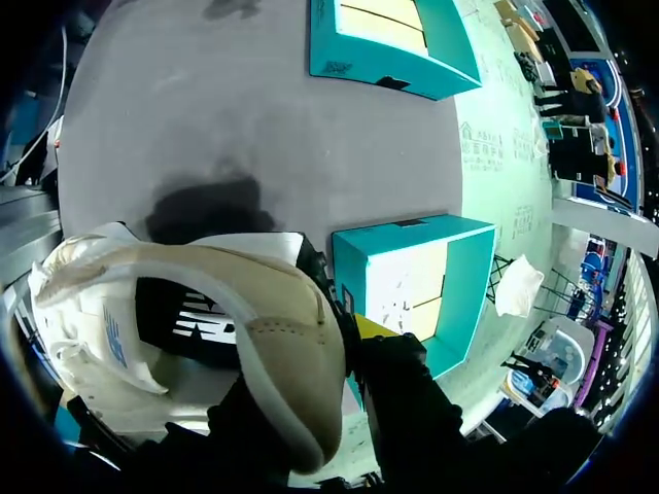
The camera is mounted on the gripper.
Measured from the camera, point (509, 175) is 176.5 cm away.
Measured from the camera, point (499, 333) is 252.5 cm away.
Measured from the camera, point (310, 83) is 31.5 cm away.
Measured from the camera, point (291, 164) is 34.2 cm away.
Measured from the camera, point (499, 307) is 139.9 cm away.
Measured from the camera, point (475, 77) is 26.4 cm away.
